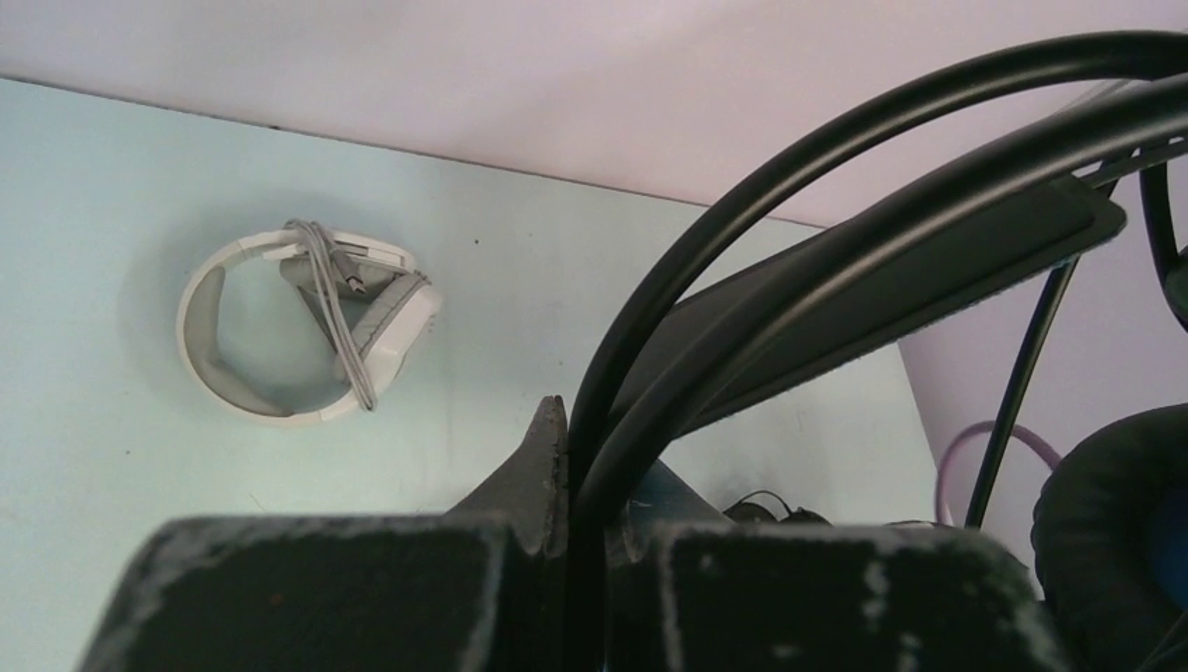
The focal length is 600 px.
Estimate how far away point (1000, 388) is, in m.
0.846
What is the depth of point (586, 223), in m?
0.763
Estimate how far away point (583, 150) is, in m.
0.734
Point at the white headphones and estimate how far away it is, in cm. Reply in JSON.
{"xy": [377, 279], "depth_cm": 51.9}
